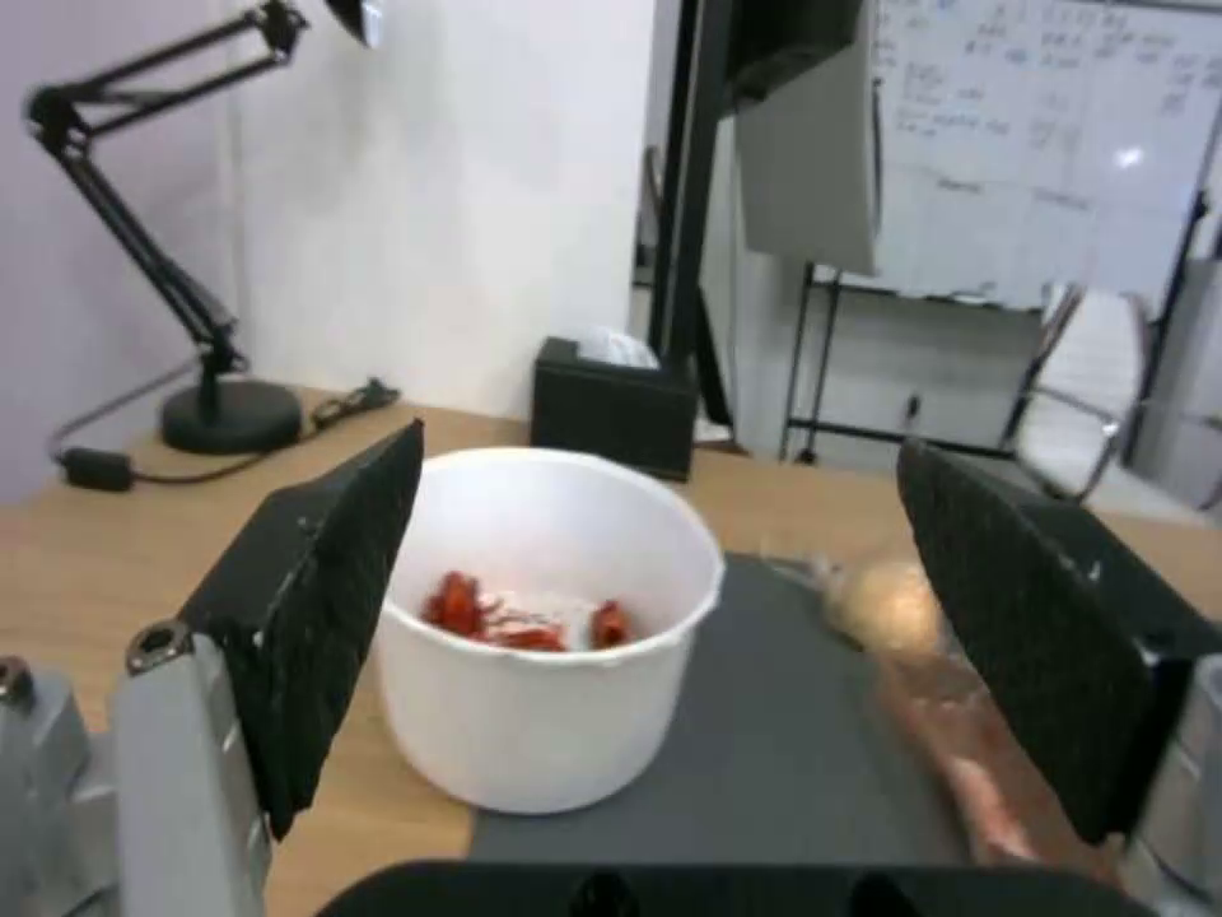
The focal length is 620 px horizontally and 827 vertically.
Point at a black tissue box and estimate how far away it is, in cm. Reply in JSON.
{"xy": [630, 415], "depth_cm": 74.2}
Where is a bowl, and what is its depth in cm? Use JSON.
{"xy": [532, 734], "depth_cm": 31.7}
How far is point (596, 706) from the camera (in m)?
0.32
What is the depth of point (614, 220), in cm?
81.1
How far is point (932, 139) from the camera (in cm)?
264.2
